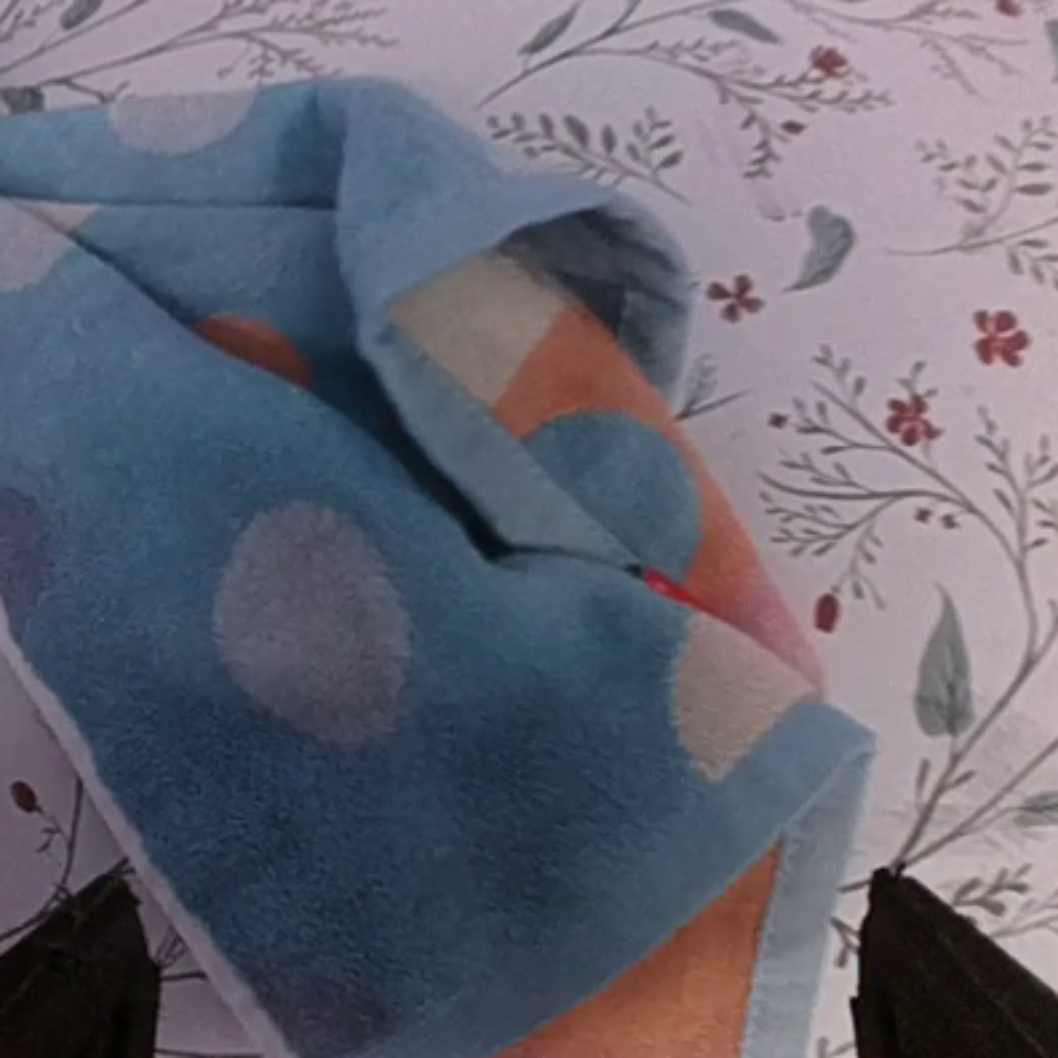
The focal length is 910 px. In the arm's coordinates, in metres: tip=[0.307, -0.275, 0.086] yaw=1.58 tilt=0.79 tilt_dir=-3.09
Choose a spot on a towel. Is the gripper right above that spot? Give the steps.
Towel: at (412, 650)
Spot straight below the gripper: (517, 887)
Offset right in the image: about -0.018 m
Offset up in the image: about 0.041 m
Image right, in the arm's axes = (cos(yaw), sin(yaw)) = (cos(1.58), sin(1.58)) = (-0.009, 1.000)
Image up, in the arm's axes = (-sin(yaw), cos(yaw)) = (-1.000, -0.009)
Move = offset right * image right + offset up * image up = -0.018 * (-0.009, 1.000) + 0.041 * (-1.000, -0.009) = (-0.041, -0.018) m
Goal = tip + move = (0.307, -0.275) + (-0.041, -0.018) = (0.266, -0.293) m
Length of the move = sqrt((-0.041)^2 + (-0.018)^2) = 0.045 m
Lined up (within 0.02 m)? 0.045 >= 0.02, so no
